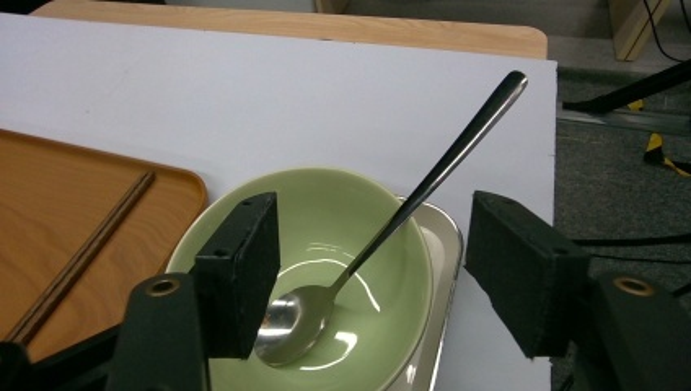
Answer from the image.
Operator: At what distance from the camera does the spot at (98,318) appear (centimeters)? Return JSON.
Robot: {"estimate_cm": 22.1}
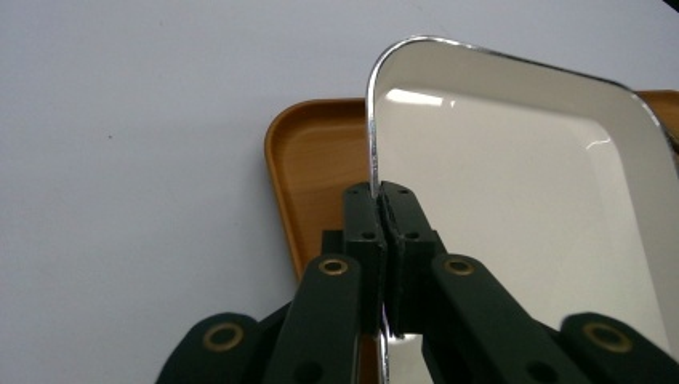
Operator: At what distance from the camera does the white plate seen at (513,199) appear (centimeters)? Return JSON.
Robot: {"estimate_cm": 17.6}
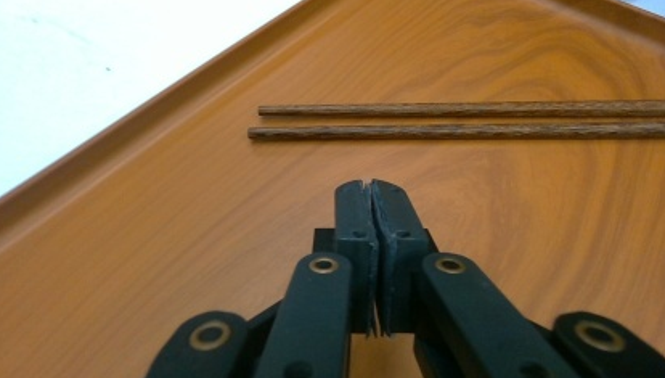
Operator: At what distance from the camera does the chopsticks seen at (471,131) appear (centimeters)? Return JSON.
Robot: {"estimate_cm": 15.3}
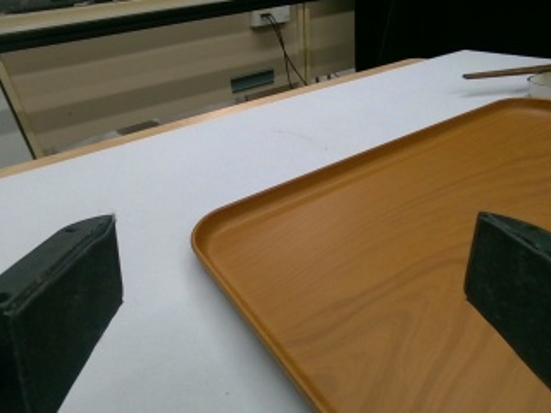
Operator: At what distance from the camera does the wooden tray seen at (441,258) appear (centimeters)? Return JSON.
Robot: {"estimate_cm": 21.0}
